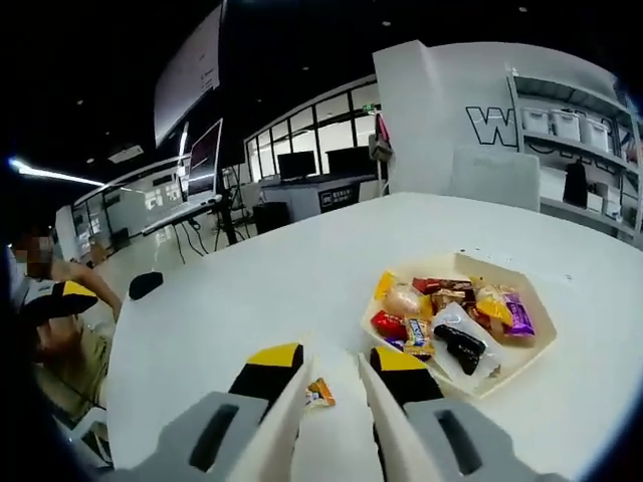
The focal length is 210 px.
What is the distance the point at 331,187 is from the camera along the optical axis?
2165mm

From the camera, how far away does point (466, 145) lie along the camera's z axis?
1831mm

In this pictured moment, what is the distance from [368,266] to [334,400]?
0.232m

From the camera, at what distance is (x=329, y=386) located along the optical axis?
6.03 inches

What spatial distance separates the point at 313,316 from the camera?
242 mm

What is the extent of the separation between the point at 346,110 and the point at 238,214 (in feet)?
9.978

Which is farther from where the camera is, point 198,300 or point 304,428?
point 198,300

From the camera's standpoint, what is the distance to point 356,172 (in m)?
2.774

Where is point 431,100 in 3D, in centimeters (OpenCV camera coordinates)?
(111.8, -174.8, 179.2)

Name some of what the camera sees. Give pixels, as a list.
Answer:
- tray (538,346)

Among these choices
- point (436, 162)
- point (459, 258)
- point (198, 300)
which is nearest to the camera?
point (459, 258)

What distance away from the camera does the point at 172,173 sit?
4.137 meters

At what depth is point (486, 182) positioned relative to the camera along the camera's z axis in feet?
2.416

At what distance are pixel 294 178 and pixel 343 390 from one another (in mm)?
2878

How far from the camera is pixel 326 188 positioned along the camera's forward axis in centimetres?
213.5

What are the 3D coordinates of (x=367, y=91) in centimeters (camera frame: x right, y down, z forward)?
(55.3, -272.4, 281.1)

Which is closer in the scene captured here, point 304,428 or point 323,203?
point 304,428

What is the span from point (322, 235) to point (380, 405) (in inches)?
18.29
